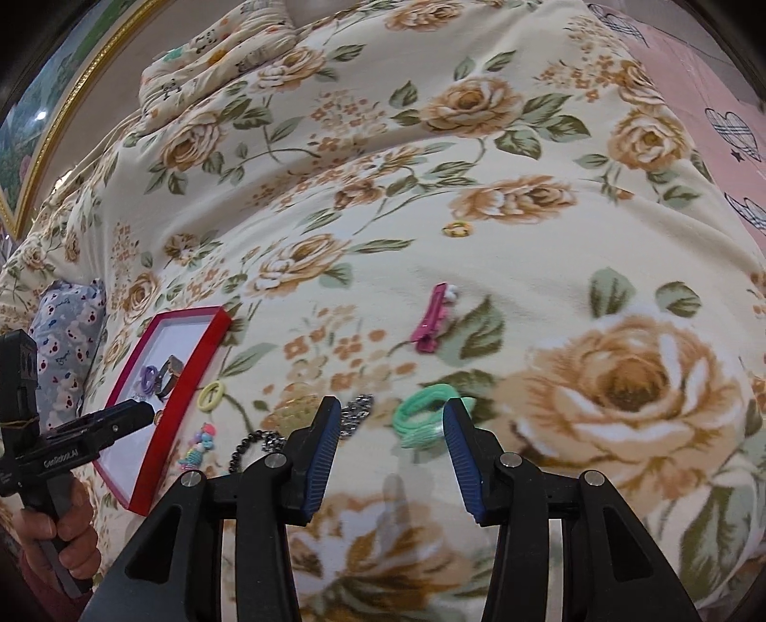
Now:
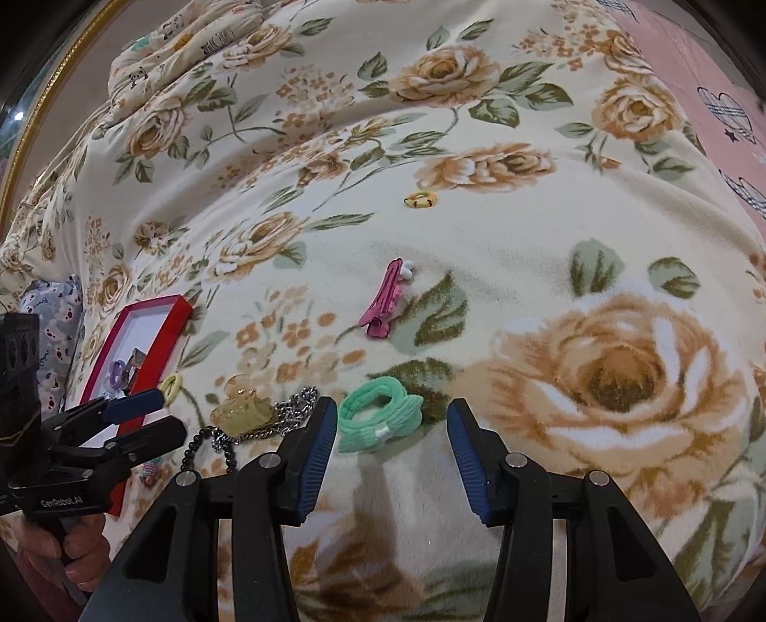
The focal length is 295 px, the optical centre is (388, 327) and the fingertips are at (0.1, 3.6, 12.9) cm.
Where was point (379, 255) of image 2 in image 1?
[423, 279]
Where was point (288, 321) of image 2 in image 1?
[339, 336]
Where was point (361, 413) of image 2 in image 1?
[415, 416]
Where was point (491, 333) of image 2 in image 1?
[525, 349]
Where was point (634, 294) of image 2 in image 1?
[643, 315]
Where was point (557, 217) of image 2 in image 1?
[578, 248]
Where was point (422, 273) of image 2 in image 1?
[464, 297]
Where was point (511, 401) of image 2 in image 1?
[544, 403]
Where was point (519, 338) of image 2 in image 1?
[548, 352]
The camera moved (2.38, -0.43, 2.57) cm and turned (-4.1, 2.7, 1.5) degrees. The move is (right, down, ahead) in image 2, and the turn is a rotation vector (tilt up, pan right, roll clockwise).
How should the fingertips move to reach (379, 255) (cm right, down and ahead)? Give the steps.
In image 1: (423, 279)
Lens distortion: small
Without the rotation = (423, 279) rotated by (4.1, -2.7, -1.5) degrees = (408, 257)
Disparity in x = 408 - 379 = 29 px
Pixels from centre = 408 - 388 = 20 px
Depth = (focal length * move right - pixels from centre * move ahead) / disparity = (295 * 2.38 - 20 * 2.57) / 29 = (702.1 - 51.4) / 29 = 650.7 / 29 = 22.4 cm
Right of the camera = (x - centre x) * depth / focal length = (379 - 388) * 22.4 / 295 = -0.7 cm
Down from the camera = (y - centre y) * depth / focal length = (255 - 327) * 22.4 / 295 = -5.5 cm
Offset = (right, down, depth) - fingertips = (-0.7, -5.5, 22.4) - (0.1, 3.6, 12.9) = (-0.8, -9.1, 9.5) cm
Is that point where the fingertips would close? no
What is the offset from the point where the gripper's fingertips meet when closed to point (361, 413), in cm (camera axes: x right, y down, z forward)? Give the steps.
In image 1: (415, 416)
Lens distortion: small
Without the rotation = (415, 416) rotated by (4.1, -2.7, -1.5) degrees = (403, 393)
Disparity in x = 403 - 361 = 42 px
Pixels from centre = 403 - 388 = 15 px
Depth = (focal length * move right - pixels from centre * move ahead) / disparity = (295 * 2.38 - 15 * 2.57) / 42 = (702.1 - 38.55) / 42 = 663.55 / 42 = 15.8 cm
Right of the camera ~ -1.5 cm
Down from the camera ~ 4.8 cm
Offset = (right, down, depth) - fingertips = (-1.5, 4.8, 15.8) - (0.1, 3.6, 12.9) = (-1.6, 1.2, 2.9) cm
Is that point where the fingertips would close? no
